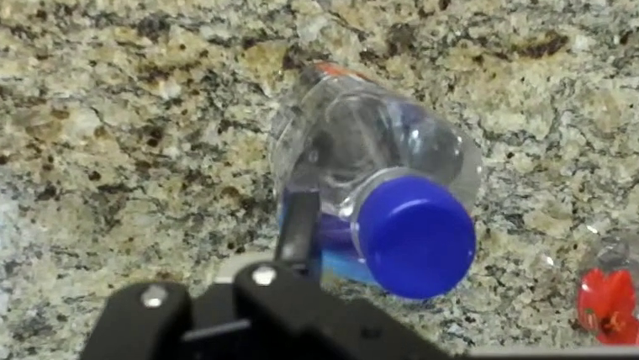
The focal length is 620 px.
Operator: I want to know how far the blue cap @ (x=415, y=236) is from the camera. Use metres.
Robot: I'd say 0.159 metres.
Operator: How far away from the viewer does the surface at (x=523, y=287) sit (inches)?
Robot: Depth: 14.5 inches.
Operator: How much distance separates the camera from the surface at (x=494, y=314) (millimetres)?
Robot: The depth is 370 millimetres.
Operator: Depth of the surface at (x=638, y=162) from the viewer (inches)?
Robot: It's about 14.0 inches away.
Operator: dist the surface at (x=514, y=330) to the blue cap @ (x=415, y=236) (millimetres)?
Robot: Straight line: 248 millimetres.
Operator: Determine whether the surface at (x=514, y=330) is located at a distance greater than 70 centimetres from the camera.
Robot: no
